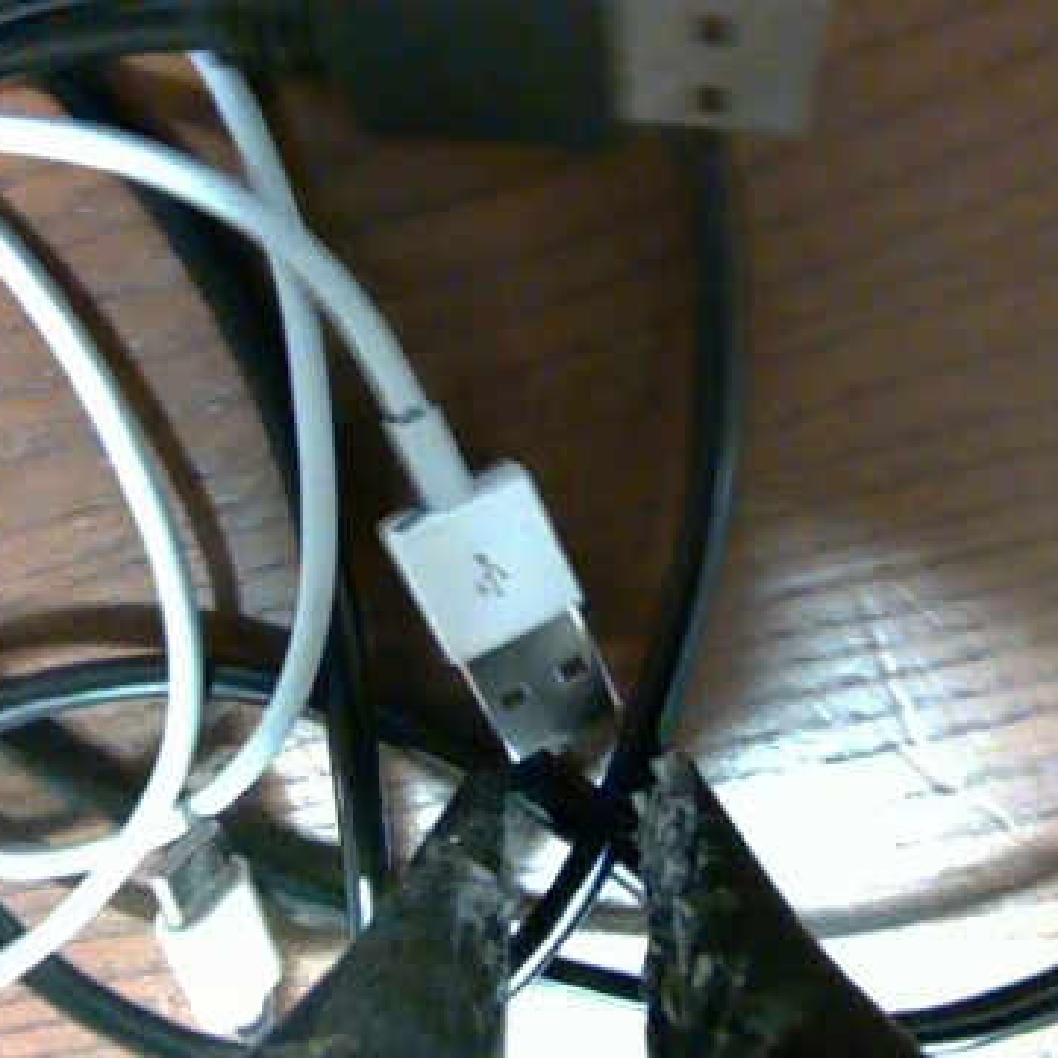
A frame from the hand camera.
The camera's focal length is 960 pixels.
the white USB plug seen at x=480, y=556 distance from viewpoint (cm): 9
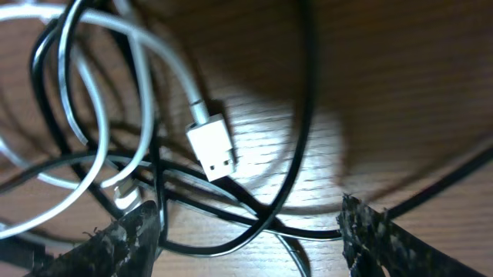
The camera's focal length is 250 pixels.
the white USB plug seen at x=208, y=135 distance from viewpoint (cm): 10
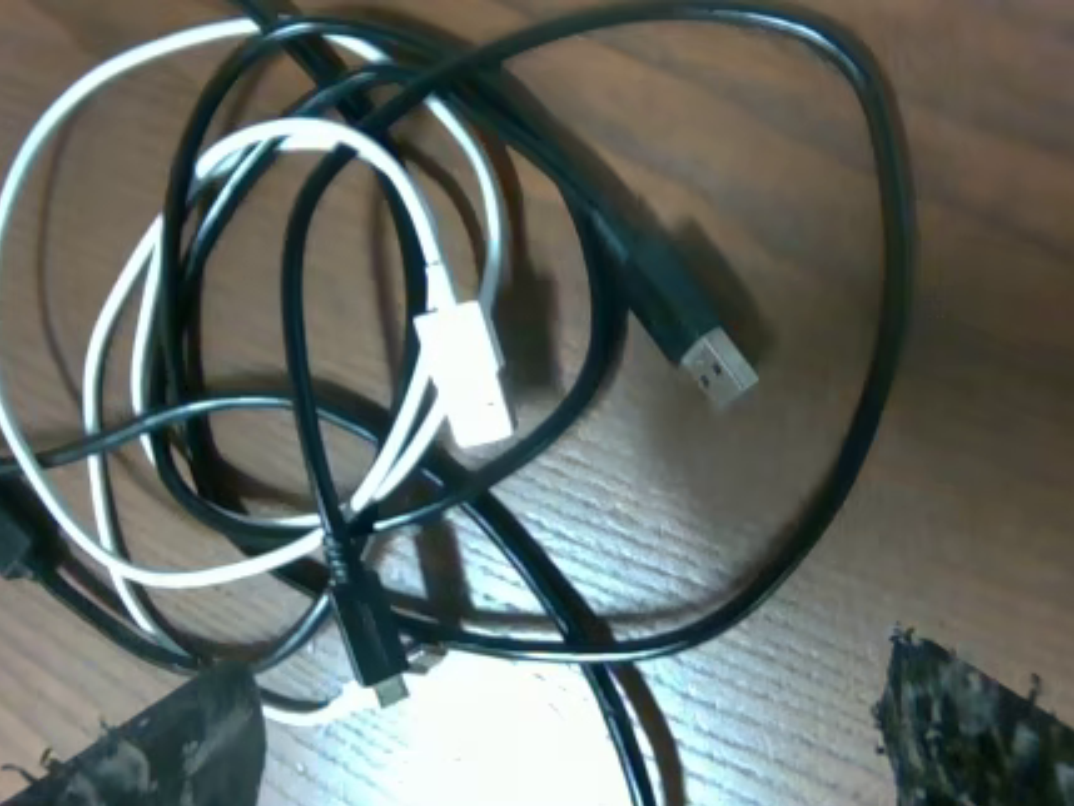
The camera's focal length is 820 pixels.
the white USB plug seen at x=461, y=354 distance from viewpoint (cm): 16
